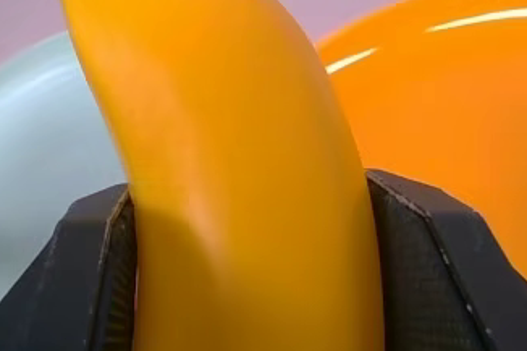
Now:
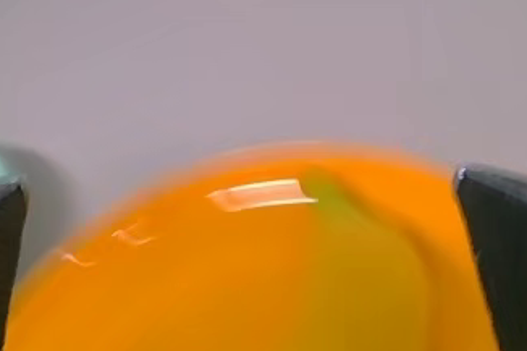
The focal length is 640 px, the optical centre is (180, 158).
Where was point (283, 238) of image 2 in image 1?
[474, 70]
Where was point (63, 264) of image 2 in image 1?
hidden
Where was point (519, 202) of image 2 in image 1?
on the gripper
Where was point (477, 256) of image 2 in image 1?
on the gripper
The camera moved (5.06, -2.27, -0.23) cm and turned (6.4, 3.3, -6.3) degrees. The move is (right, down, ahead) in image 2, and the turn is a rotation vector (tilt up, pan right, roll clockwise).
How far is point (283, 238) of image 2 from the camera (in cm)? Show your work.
In image 1: (474, 70)
Lens distortion: small
With the camera's turn undone = (474, 70) rotated by (-6.4, -3.3, 6.3) degrees = (433, 173)
Shift in x = 433 - 283 = 150 px
Pixels from centre = 433 - 180 = 253 px
Depth = (focal length * move right - pixels from centre * move ahead) / shift = (640 * 5.06 - 253 * (-0.23)) / 150 = (3238.4 - (-58.19)) / 150 = 3296.59 / 150 = 22.0 cm
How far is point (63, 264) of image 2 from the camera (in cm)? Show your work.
In image 1: hidden, so can't triangulate
Estimated depth ≈ 24.2 cm
